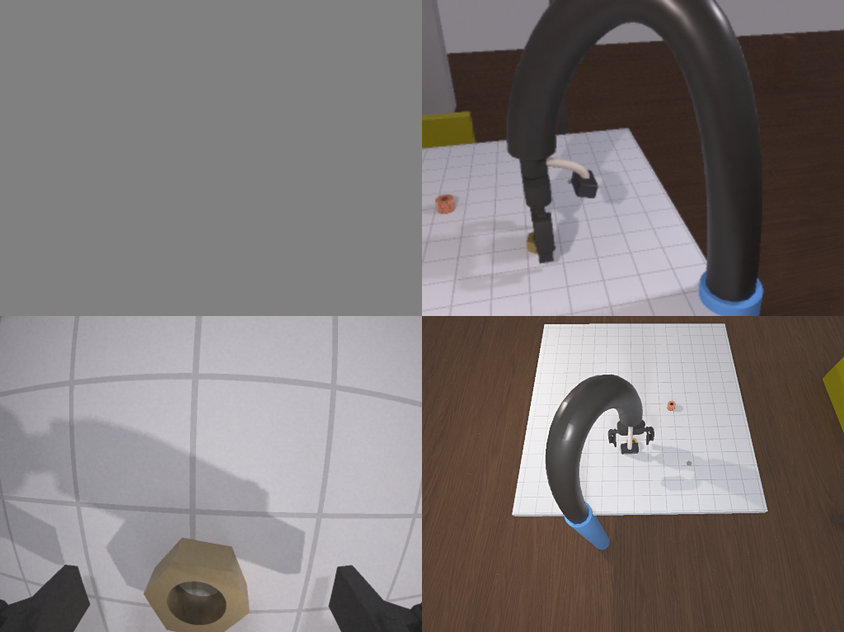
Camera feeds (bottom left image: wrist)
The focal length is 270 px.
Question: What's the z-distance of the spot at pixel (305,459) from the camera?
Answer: Around 4.0 inches.

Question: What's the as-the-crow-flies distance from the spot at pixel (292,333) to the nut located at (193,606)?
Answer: Just about 5.0 inches.

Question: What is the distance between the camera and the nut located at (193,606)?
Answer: Its depth is about 4.4 inches.

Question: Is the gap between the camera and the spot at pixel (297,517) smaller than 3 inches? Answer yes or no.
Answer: no

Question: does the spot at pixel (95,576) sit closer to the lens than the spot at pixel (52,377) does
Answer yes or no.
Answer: no

